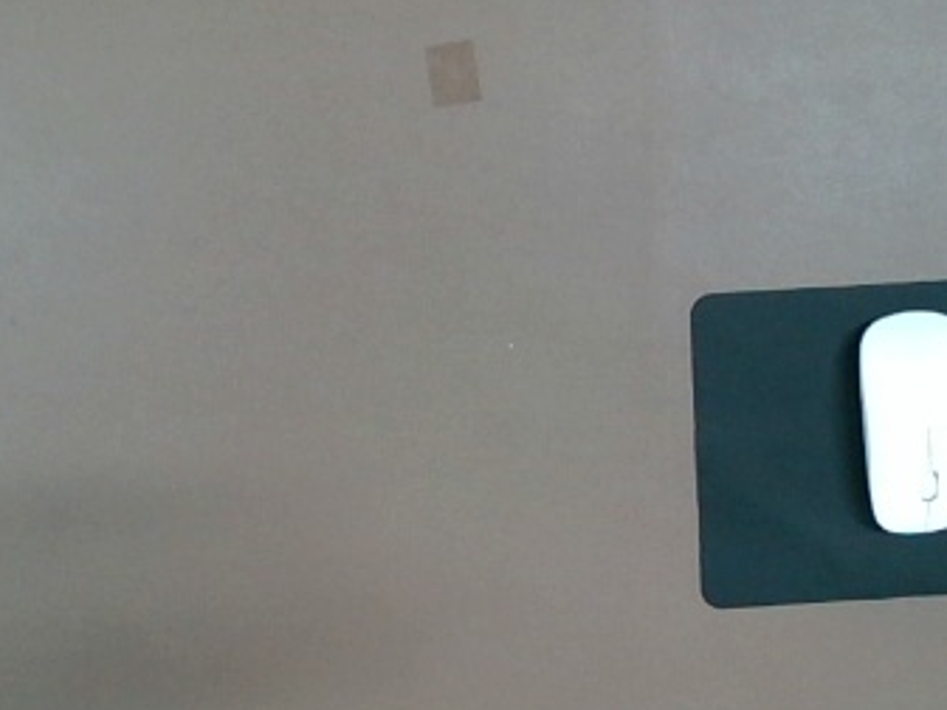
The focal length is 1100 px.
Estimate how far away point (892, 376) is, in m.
0.54
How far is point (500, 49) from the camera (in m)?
0.53
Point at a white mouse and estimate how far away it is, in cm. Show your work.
Location: (920, 367)
Opposite edges: (914, 310), (932, 532)
Apparent size = √((932 − 914)² + (532 − 310)²) = 223 px
Actual size ≈ 11.1 cm
Depth = focal length × actual size / apparent size = 1100 × 11.1 / 223 = 54.8 cm
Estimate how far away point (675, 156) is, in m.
0.54
